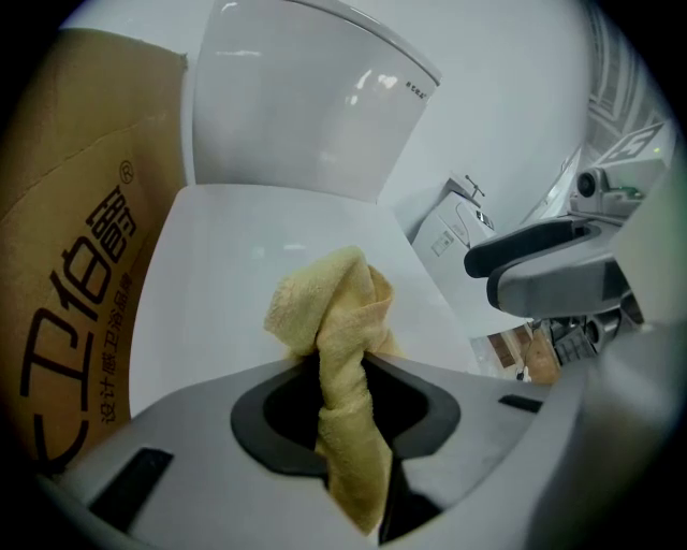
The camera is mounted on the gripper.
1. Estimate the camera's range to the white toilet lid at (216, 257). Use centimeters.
13.0 centimeters
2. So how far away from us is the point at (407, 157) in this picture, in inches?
19.3 inches
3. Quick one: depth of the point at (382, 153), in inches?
10.1 inches
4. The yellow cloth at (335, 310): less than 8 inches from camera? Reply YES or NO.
YES
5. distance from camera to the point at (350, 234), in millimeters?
222 millimeters
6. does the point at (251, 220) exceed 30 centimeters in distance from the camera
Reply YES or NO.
NO
